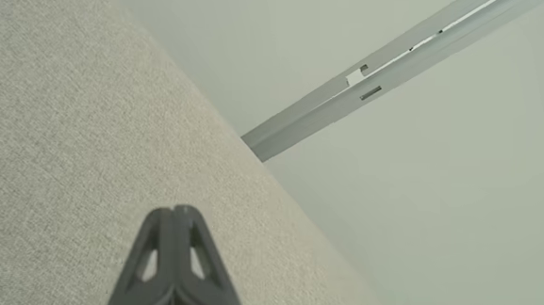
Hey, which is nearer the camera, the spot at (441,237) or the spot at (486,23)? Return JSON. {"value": "spot at (486,23)"}
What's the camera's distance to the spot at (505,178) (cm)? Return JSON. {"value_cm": 93.6}
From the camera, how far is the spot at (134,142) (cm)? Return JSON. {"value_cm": 30.8}
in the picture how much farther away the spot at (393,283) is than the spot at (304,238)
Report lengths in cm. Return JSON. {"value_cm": 53.5}
